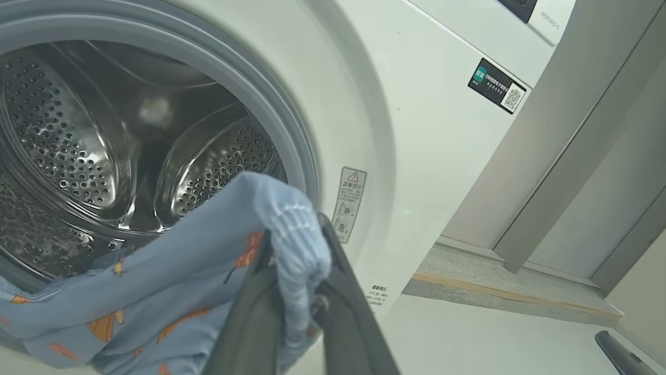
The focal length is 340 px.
**Report the depth value at the spot at (622,235). Tell me briefly.**
Approximately 1.956 metres.

**The spot at (407,208) is how far from the camera? Tell me briefly.**
0.341 metres or so.

**Estimate how far from the lens the spot at (204,52) is. Tell me briefly.**
That's 0.227 metres.

**Where along the depth axis is the spot at (541,244), counting from the camera? Tell me briefly.**
Somewhere near 1.784 metres.

**Order the spot at (606,315) and the spot at (403,191) by distance to the camera: which is closest? Tell me briefly.**
The spot at (403,191) is closer.

**If you measured straight from the spot at (606,315) to the spot at (541,244) with a ruler, what would you get? Tell me briefly.**
Close to 0.516 metres.

